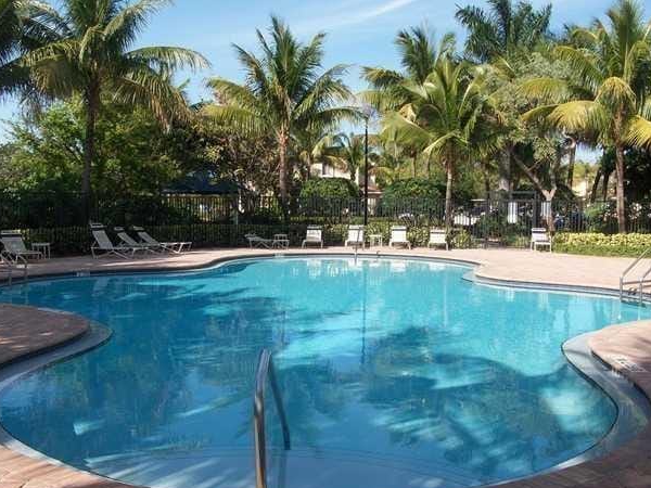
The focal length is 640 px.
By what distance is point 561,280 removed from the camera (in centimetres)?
1350

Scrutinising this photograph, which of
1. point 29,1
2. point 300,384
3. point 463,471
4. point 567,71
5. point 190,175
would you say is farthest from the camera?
point 190,175

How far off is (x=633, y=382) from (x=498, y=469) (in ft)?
7.01

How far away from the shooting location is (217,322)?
10.2m

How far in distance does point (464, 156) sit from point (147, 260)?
1191cm

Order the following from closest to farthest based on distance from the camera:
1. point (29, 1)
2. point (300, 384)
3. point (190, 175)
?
1. point (300, 384)
2. point (29, 1)
3. point (190, 175)

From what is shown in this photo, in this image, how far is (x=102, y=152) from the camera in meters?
24.5

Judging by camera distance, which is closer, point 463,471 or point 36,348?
point 463,471

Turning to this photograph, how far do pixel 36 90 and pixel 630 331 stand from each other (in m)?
15.7

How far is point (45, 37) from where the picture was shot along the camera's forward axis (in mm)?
17639

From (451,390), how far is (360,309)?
16.1ft

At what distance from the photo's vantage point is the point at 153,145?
2605 centimetres

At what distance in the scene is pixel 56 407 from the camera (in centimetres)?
603

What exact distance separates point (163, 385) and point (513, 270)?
10428 mm

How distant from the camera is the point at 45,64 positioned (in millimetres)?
16300

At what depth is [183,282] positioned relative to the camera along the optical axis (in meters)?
14.6

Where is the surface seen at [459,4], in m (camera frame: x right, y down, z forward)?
(6.07, -10.83, 28.85)

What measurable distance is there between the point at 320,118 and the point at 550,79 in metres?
7.55

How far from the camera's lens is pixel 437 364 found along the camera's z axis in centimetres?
778

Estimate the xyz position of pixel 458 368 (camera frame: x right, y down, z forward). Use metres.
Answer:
(1.59, 1.49, 7.64)

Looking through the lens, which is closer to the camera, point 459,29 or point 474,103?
point 474,103

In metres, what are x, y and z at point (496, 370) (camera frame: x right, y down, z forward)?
(2.01, 1.49, 7.52)
